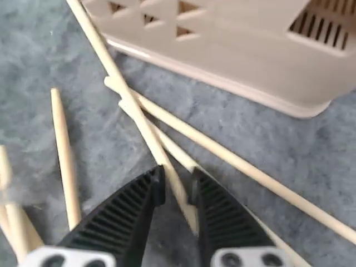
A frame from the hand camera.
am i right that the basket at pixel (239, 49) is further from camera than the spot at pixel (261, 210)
No
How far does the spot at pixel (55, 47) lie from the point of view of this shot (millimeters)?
Approximately 143 millimeters
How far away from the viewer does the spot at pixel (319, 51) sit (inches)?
Approximately 3.6 inches
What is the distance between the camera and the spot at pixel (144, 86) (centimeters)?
Approximately 14.0 centimeters
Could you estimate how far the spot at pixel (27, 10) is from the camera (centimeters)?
Approximately 14.8 centimeters
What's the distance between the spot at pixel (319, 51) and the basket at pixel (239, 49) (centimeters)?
Approximately 3.0 centimeters
